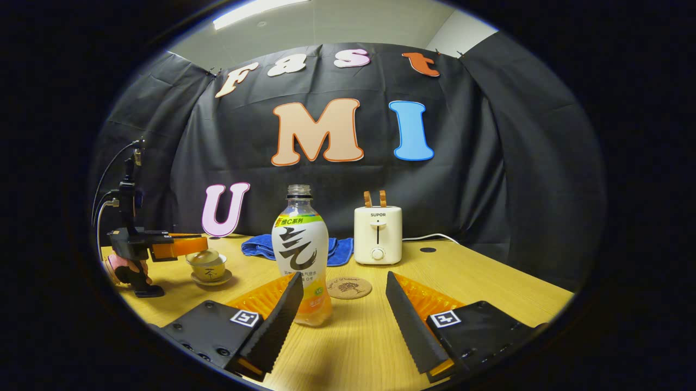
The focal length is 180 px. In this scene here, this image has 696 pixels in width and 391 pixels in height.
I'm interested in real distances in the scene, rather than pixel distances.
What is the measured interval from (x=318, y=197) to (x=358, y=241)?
0.36m

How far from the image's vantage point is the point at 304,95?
2.464 feet

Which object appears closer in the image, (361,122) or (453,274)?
(453,274)

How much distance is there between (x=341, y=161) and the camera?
0.76m

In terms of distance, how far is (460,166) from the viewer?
713mm

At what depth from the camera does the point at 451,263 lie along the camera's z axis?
40.6 cm

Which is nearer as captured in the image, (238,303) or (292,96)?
(238,303)

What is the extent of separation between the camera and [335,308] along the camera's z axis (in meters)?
0.24

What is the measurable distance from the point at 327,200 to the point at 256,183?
14.29 inches

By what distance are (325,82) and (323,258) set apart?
99.9cm

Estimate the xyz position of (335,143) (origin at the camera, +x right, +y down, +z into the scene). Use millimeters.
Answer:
(-60, -294, 757)

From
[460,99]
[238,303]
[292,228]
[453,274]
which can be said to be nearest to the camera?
[238,303]

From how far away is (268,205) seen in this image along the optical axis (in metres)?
0.76

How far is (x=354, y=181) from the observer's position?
2.525ft

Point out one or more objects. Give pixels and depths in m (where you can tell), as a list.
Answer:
- wooden table (489, 276)
- coaster (349, 287): 0.324 m
- teacup (207, 266): 0.241 m
- water bottle (303, 255)
- toaster (377, 235): 0.454 m

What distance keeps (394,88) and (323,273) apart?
1.01 metres

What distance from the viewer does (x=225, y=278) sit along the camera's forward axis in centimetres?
27.4

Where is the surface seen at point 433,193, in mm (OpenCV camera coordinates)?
(385, -37, 727)
